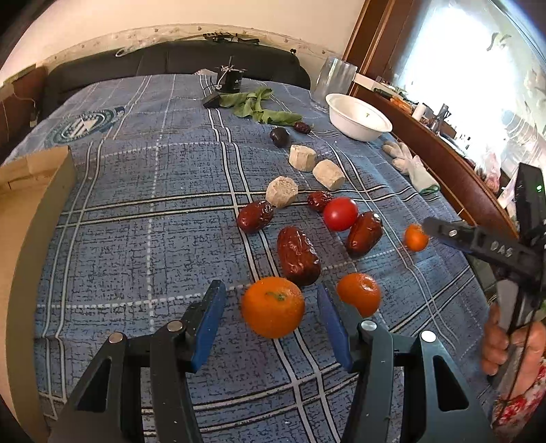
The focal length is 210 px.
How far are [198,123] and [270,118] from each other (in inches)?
4.31

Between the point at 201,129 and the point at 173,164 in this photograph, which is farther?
the point at 201,129

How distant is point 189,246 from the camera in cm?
13.7

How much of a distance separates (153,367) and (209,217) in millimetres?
126

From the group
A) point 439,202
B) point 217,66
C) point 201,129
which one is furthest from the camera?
point 217,66

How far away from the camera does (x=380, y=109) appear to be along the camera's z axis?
31.00 inches

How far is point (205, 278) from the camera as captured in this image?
12.6 centimetres

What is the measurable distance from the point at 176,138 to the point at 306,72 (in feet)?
4.338

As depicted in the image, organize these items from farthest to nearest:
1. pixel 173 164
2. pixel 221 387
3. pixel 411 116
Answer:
pixel 411 116 > pixel 173 164 > pixel 221 387

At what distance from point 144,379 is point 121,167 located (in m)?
0.187

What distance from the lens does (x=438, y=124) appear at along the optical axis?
60.2cm

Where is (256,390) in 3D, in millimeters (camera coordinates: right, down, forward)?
(-9, 91, 87)

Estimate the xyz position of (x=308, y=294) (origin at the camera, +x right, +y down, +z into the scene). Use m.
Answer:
(0.024, 0.050, 0.137)

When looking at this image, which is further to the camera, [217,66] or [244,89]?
[217,66]

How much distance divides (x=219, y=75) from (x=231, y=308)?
458 mm

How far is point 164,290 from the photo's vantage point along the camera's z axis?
0.368ft

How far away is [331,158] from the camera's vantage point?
0.885 feet

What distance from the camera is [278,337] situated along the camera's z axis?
101 millimetres

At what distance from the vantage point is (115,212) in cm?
13.7

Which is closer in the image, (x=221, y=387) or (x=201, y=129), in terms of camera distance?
(x=221, y=387)

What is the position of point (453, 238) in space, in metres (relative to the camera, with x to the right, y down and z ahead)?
(0.168, 0.014, 0.143)

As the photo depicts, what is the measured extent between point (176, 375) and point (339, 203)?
0.545 ft

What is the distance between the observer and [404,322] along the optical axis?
0.447 feet
